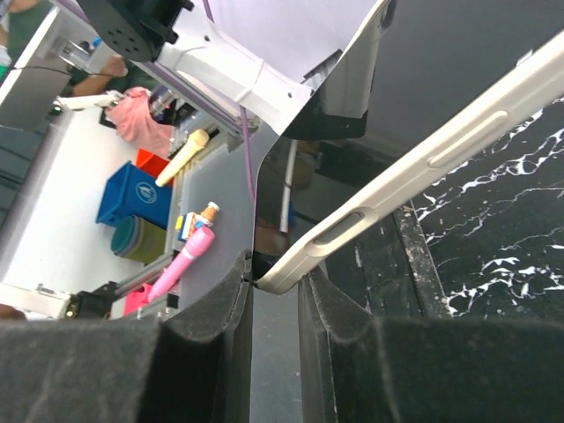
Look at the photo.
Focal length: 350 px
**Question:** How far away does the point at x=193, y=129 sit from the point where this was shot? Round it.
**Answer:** 101 centimeters

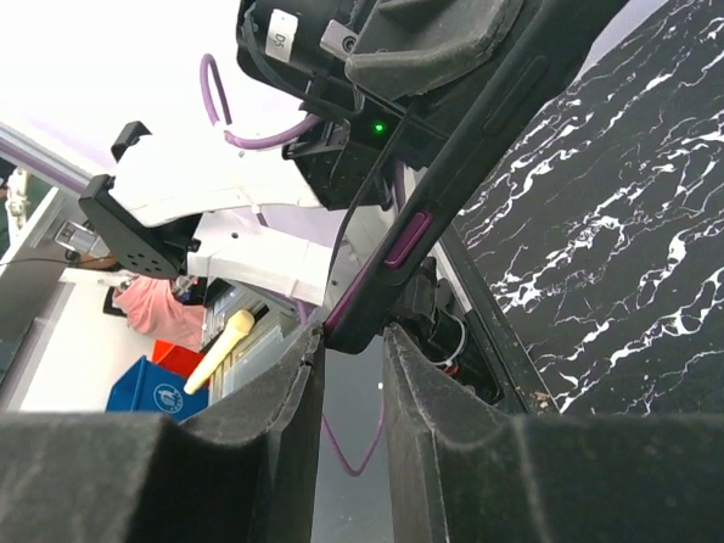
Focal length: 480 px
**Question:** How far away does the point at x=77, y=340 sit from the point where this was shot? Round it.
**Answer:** 247 centimeters

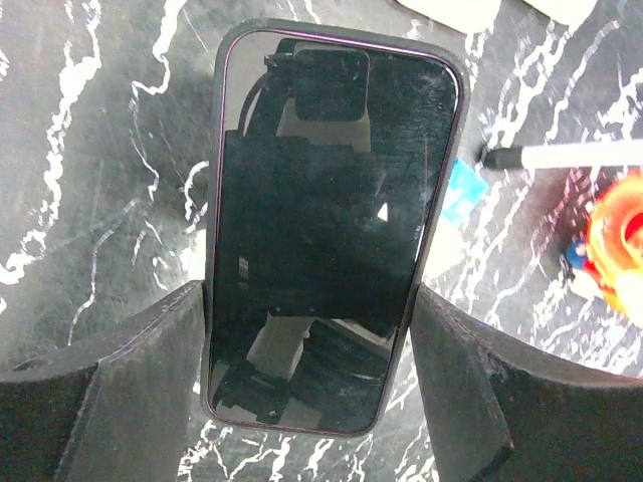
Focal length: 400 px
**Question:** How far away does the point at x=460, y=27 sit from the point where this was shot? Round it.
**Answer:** 27 centimeters

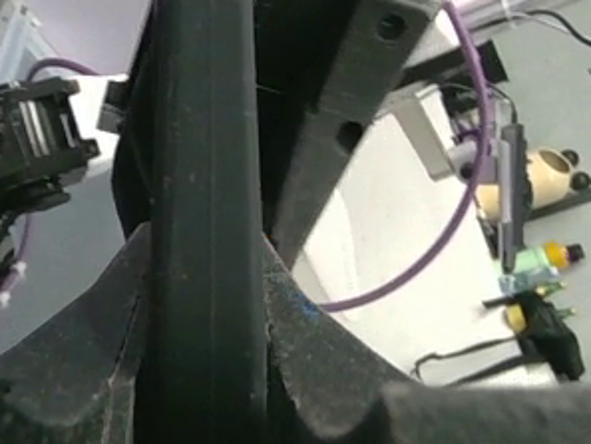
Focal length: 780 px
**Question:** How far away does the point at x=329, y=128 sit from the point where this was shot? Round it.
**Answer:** 22 centimeters

